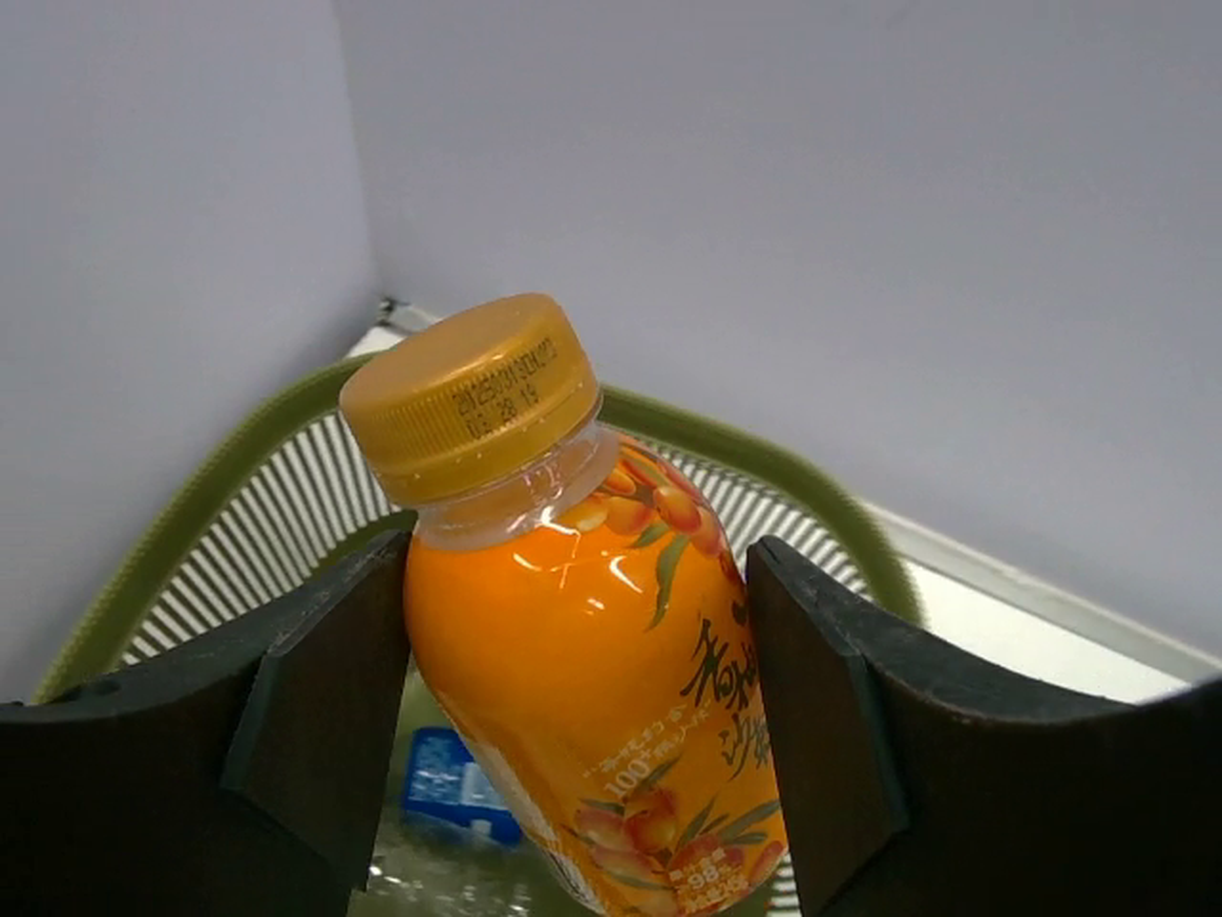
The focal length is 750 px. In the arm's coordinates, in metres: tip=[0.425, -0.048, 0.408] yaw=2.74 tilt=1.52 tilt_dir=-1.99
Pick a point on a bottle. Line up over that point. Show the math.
Bottle: at (575, 597)
Going straight down, the gripper lands at: (587, 550)
Gap right in the image ≈ -0.005 m
Gap up in the image ≈ -0.023 m
Image right, in the arm's axes = (cos(yaw), sin(yaw)) = (cos(2.74), sin(2.74)) = (-0.920, 0.391)
Image up, in the arm's axes = (-sin(yaw), cos(yaw)) = (-0.391, -0.920)
Move = gap right × image right + gap up × image up = -0.005 × (-0.920, 0.391) + (-0.023) × (-0.391, -0.920) = (0.014, 0.019) m
Target = tip + move = (0.425, -0.048) + (0.014, 0.019) = (0.439, -0.029) m
Length of the move = √(0.014² + 0.019²) = 0.024 m
Lined up to begin with (within 0.02 m)? 0.024 ≥ 0.02, so no
